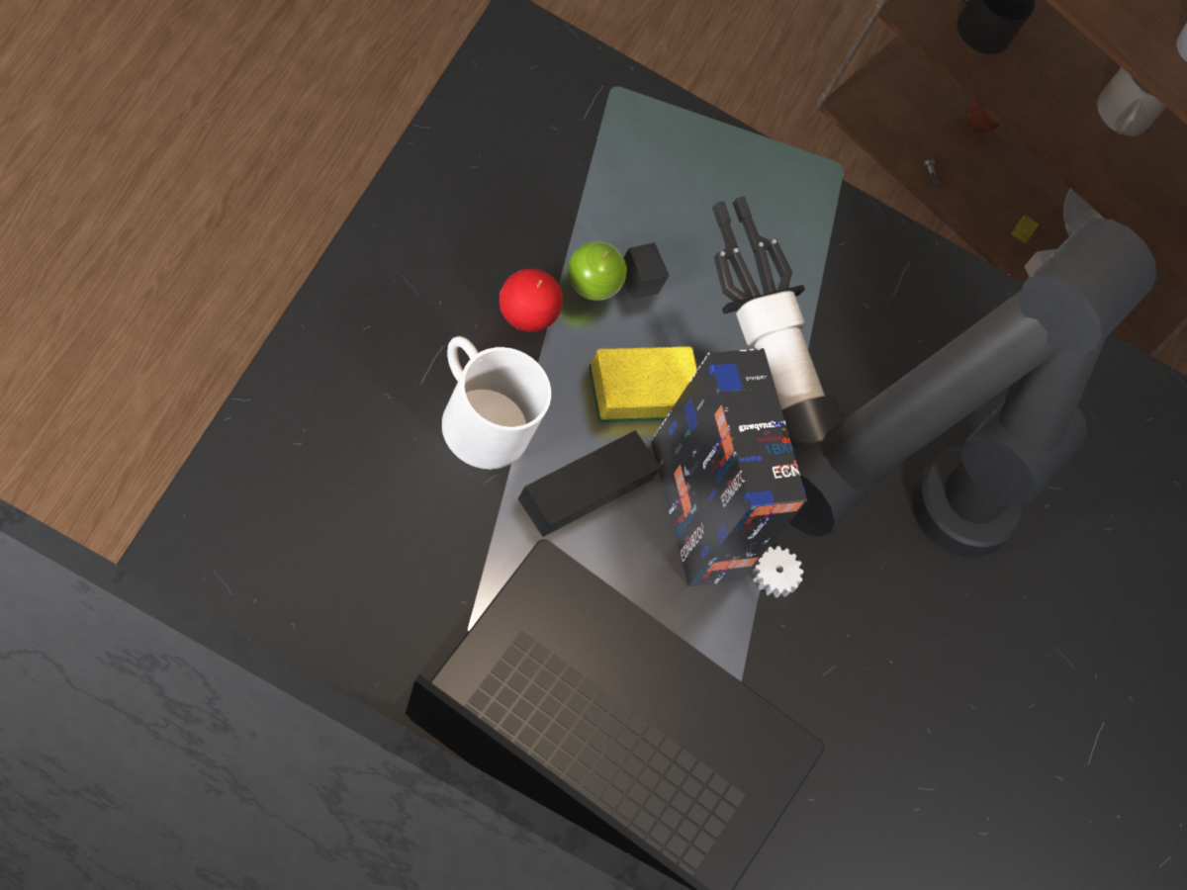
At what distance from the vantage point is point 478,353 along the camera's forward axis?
93.50 inches

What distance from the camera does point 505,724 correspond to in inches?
89.94

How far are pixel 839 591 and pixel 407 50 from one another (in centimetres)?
158.0

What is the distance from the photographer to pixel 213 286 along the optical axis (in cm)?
347.7

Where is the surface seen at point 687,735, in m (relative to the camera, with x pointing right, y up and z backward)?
(0.090, -0.276, -2.329)

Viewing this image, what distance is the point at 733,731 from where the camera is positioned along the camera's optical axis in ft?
7.689

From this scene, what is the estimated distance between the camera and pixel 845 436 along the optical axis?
2.358 m

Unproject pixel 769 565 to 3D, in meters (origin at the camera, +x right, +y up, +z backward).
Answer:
(0.174, -0.119, -2.431)

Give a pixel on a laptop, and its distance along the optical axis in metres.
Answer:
(616,724), 2.314 metres

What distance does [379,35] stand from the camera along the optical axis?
3.740 meters

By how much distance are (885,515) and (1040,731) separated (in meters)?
0.266

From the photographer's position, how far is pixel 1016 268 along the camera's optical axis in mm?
3853

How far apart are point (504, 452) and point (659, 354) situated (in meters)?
0.206

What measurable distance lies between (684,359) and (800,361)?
0.130 m

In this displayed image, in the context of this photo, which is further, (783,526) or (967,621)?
(967,621)

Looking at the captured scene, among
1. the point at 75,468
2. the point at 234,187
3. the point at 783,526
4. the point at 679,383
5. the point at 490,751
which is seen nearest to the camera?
the point at 490,751

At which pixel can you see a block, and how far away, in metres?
[645,271], 2.512 metres

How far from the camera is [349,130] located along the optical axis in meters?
3.652

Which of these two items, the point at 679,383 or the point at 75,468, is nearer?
the point at 679,383
